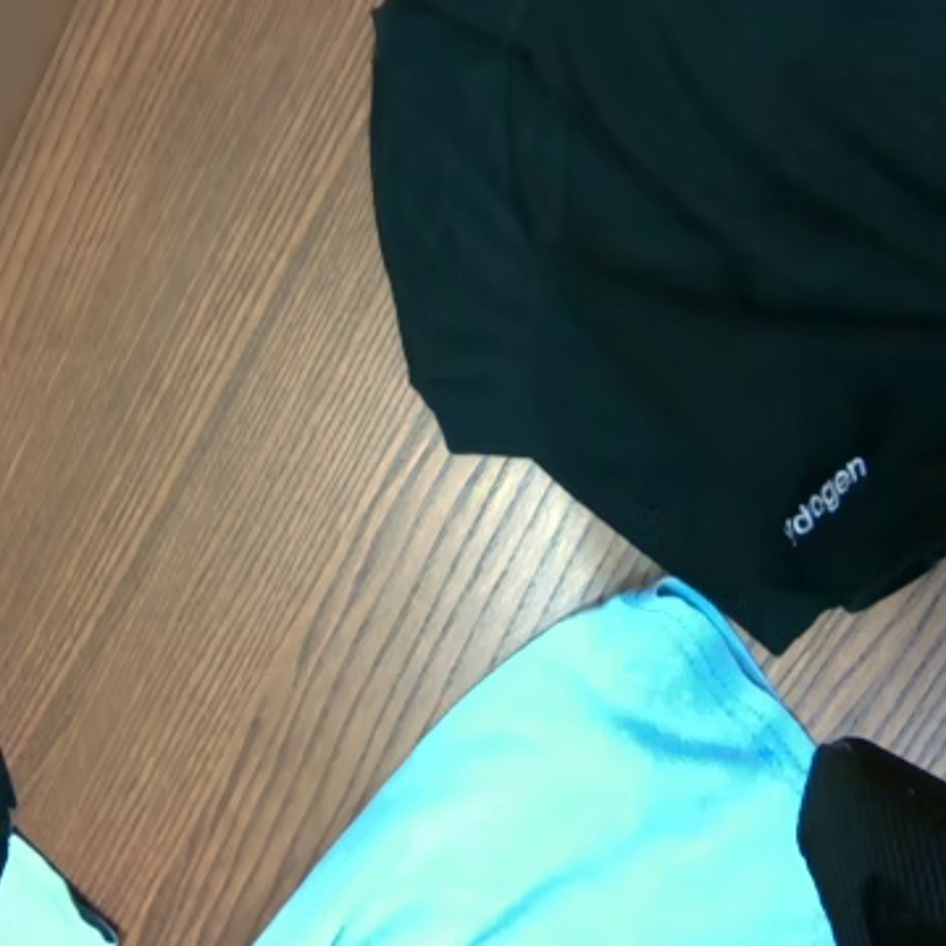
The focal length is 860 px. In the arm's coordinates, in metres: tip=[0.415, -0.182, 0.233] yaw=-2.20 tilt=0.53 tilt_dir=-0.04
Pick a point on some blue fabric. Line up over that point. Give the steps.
Blue fabric: at (579, 818)
Where the gripper would land: (604, 567)
Error right in the image ≈ -0.008 m
Error up in the image ≈ -0.095 m
Image right, in the arm's axes = (cos(yaw), sin(yaw)) = (cos(-2.20), sin(-2.20)) = (-0.589, -0.808)
Image up, in the arm's axes = (-sin(yaw), cos(yaw)) = (0.808, -0.589)
Move = error right × image right + error up × image up = -0.008 × (-0.589, -0.808) + (-0.095) × (0.808, -0.589) = (-0.072, 0.062) m
New position = tip + move = (0.415, -0.182) + (-0.072, 0.062) = (0.343, -0.120) m
Length of the move = √((-0.072)² + 0.062²) = 0.095 m
Lined up to begin with (within 0.02 m)? 0.095 ≥ 0.02, so no
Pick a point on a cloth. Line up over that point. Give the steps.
Cloth: at (818, 248)
Where the gripper would land: (604, 567)
Error right in the image ≈ 0.071 m
Error up in the image ≈ 0.111 m
Image right, in the arm's axes = (cos(yaw), sin(yaw)) = (cos(-2.20), sin(-2.20)) = (-0.589, -0.808)
Image up, in the arm's axes = (-sin(yaw), cos(yaw)) = (0.808, -0.589)
Move = error right × image right + error up × image up = 0.071 × (-0.589, -0.808) + 0.111 × (0.808, -0.589) = (0.048, -0.123) m
New position = tip + move = (0.415, -0.182) + (0.048, -0.123) = (0.463, -0.305) m
Length of the move = √(0.048² + (-0.123)²) = 0.132 m
Lined up to begin with (within 0.02 m)? 0.132 ≥ 0.02, so no
